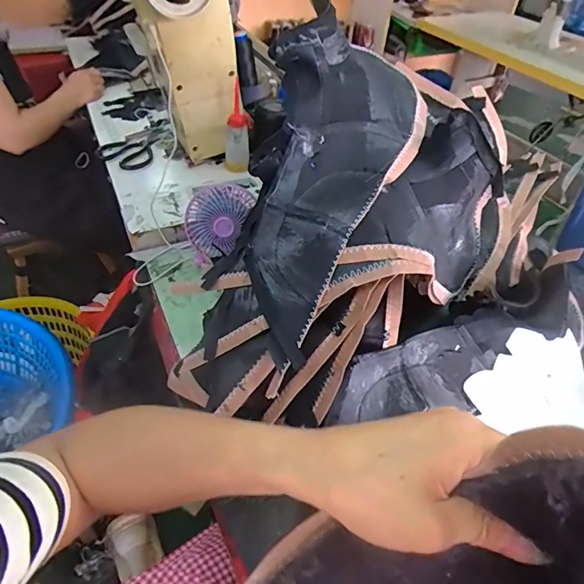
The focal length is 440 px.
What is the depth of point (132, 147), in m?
0.950
